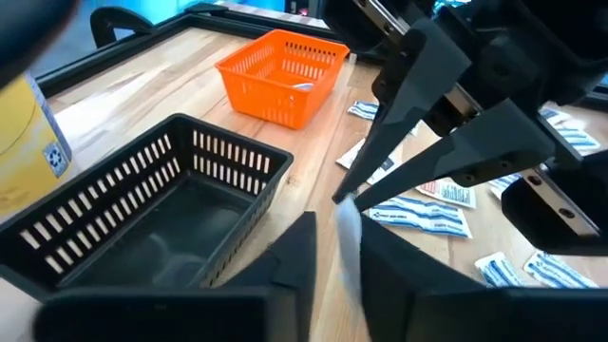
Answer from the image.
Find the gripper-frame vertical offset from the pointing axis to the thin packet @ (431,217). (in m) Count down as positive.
0.076
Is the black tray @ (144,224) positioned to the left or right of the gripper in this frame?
left
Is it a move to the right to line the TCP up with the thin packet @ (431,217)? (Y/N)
Y
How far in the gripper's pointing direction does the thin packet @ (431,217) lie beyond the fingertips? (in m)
0.153
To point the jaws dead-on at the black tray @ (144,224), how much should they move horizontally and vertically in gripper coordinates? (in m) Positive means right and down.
[-0.139, 0.066]
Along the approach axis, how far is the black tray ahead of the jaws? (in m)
0.118
